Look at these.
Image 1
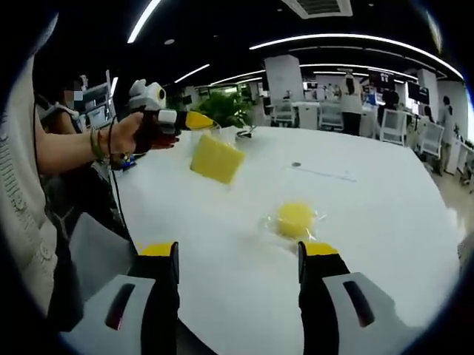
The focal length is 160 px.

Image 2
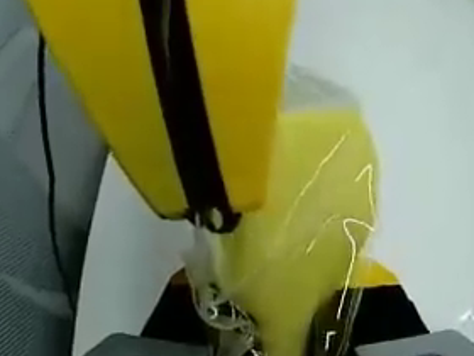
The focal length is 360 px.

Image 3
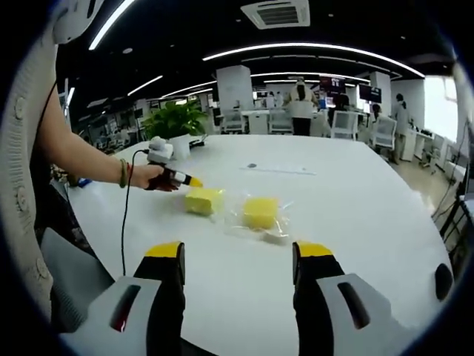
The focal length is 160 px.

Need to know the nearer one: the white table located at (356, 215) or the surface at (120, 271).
the surface at (120, 271)

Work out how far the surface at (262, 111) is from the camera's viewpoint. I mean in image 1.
472 centimetres

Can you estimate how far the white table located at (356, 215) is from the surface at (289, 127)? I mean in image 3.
296 centimetres

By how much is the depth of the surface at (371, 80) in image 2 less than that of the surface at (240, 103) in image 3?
473 centimetres

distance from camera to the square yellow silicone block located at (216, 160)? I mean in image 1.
27 centimetres

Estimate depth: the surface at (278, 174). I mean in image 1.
55 centimetres

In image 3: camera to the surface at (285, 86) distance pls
531 centimetres

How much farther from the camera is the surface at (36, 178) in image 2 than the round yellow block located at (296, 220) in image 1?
5 centimetres

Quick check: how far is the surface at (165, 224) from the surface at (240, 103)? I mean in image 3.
547 centimetres

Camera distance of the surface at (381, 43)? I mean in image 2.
41 centimetres

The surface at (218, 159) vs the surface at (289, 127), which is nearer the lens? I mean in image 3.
the surface at (218, 159)

